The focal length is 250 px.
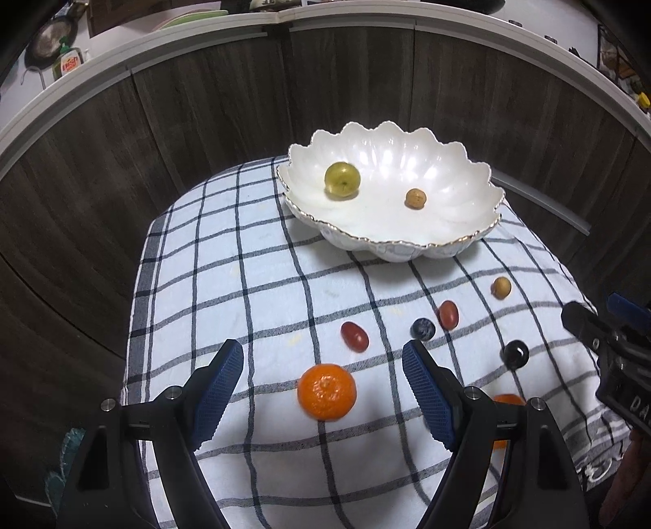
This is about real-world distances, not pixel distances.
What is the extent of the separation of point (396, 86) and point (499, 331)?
0.57m

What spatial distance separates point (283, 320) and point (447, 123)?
578 millimetres

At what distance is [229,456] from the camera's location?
15.4 cm

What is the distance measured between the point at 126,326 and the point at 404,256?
636mm

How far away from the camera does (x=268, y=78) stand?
52.8cm

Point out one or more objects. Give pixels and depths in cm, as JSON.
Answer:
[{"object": "small tan fruit", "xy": [416, 198], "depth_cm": 29.6}, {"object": "white scalloped bowl", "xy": [407, 246], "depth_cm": 19.2}, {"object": "dark cherry", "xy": [515, 354], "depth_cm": 16.9}, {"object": "blue-checked cloth", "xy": [252, 285], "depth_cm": 25.9}, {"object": "blueberry", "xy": [422, 328], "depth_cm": 20.4}, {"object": "green round fruit", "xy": [343, 180], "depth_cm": 30.7}]

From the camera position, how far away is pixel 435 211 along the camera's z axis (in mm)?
304

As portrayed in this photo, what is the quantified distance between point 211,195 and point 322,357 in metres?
0.32

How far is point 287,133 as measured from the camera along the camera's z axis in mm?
715

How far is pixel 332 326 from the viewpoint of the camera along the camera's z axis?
0.747 ft

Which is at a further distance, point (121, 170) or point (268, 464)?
point (121, 170)

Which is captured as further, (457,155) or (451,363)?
(457,155)

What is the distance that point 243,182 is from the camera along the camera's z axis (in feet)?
1.26

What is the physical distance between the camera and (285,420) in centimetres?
17.6

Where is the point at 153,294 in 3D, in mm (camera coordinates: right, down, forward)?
(-207, 22, 256)

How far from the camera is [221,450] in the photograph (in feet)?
0.51

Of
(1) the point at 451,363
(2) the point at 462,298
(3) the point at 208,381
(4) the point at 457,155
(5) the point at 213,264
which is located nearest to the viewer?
(3) the point at 208,381

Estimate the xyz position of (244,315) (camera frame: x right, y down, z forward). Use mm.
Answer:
(-77, 39, 238)
